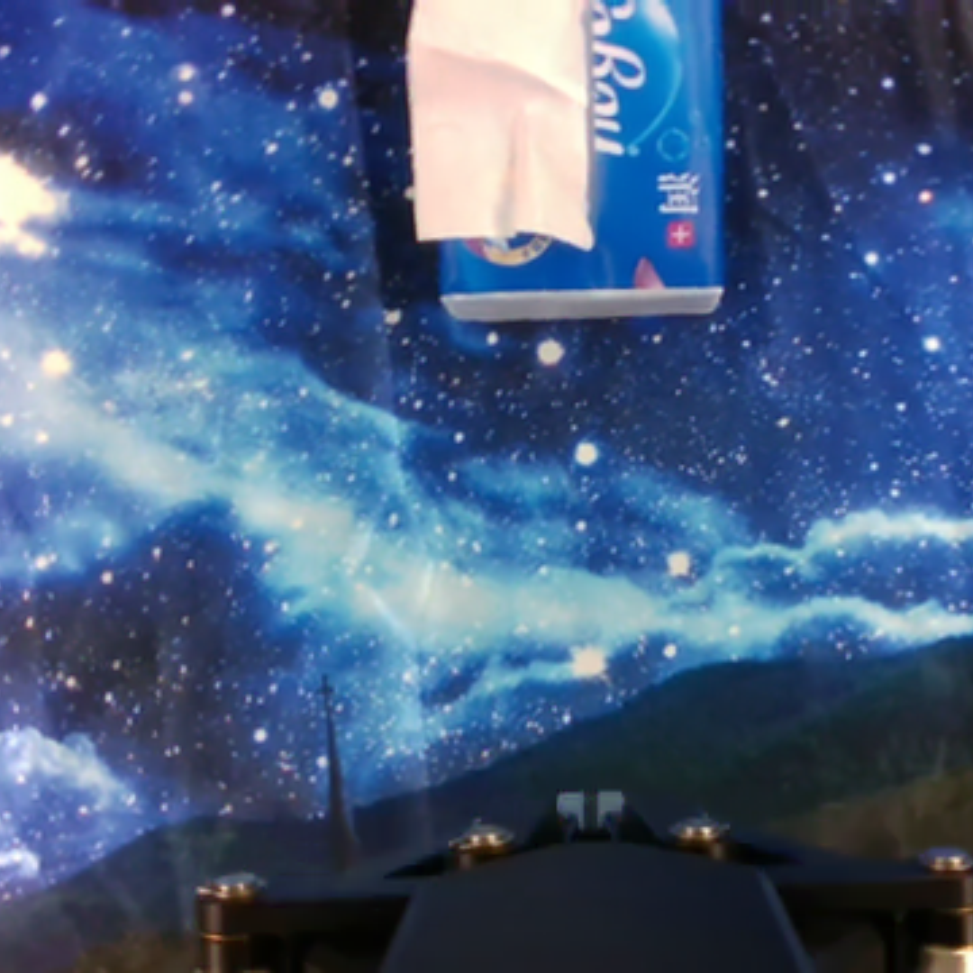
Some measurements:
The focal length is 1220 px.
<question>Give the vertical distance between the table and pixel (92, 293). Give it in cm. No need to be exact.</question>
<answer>0 cm.</answer>
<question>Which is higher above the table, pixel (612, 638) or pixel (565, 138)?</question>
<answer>Pixel (565, 138).</answer>
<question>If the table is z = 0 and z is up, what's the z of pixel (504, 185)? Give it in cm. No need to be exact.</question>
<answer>5 cm.</answer>
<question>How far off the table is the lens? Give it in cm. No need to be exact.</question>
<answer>44 cm.</answer>
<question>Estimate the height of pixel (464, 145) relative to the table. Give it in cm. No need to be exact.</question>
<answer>5 cm.</answer>
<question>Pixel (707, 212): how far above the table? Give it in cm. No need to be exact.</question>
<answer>4 cm.</answer>
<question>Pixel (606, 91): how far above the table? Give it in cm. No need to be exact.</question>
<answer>5 cm.</answer>
